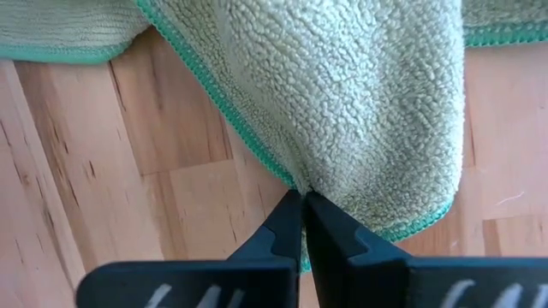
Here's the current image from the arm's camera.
- Checking: how far is the surface at (83, 94) from the surface at (533, 92)?
A: 11.3 cm
B: 16.7 cm
- B
- Find the distance between the surface at (533, 92) and the camera.
A: 18.0 cm
B: 12.7 cm
C: 9.0 cm
D: 6.3 cm
- C
- How much distance separates the camera from the surface at (308, 68)?
A: 12.7 cm
B: 8.9 cm
- B
- What is the distance between the camera and the surface at (132, 153)?
A: 22.2 cm
B: 11.7 cm
- B
- Please report the distance between the lens and the surface at (170, 190).
A: 11.7 cm
B: 23.1 cm
- A
- What's the distance from my viewpoint to the surface at (482, 284)?
A: 1.7 cm
B: 3.5 cm
- B
